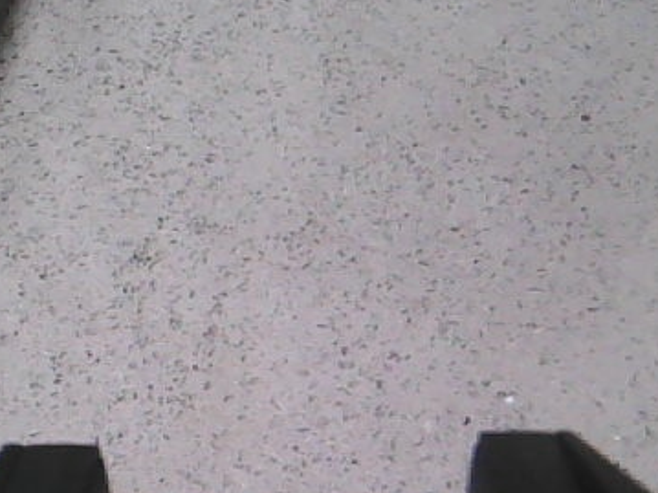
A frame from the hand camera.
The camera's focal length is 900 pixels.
At what distance from the camera does the point at <87, 167> appear, in inches? Roughly is fine. Return JSON.

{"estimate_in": 12}

Next, the distance between the point at <365, 251> and the point at <87, 167>. (Unit: inches) Roughly is fine. Return JSON.

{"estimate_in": 4}

Does the point at <365, 251> sit beyond the 5.6 inches mark from the camera? Return JSON.

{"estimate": true}

Are the camera and the point at <120, 175> less than 5 inches apart? Return JSON.

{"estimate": false}

What's the 3D distance the point at <37, 477> to the point at <120, 175>, in inches? Roughly is fine. Return JSON.

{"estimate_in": 9}

Camera-to-point at <37, 477> range, in inches? Roughly is fine. Return JSON.

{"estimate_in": 4}

